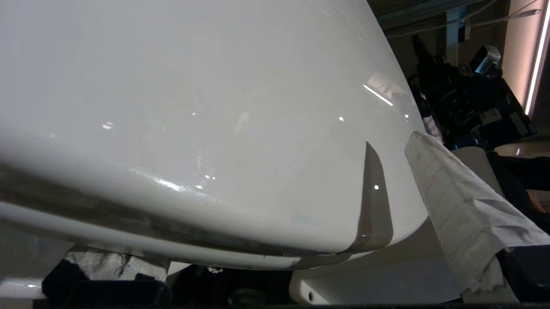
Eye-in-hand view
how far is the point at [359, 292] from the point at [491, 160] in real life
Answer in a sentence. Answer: A string stretched from the point at [491, 160] to the point at [359, 292] would measure 0.216 metres.
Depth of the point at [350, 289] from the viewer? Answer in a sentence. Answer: The point at [350, 289] sits 0.348 metres from the camera.
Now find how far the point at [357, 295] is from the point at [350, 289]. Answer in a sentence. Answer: The vector from the point at [350, 289] to the point at [357, 295] has a length of 0.012 metres.
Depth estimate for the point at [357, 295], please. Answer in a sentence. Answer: The distance from the camera to the point at [357, 295] is 0.349 metres.
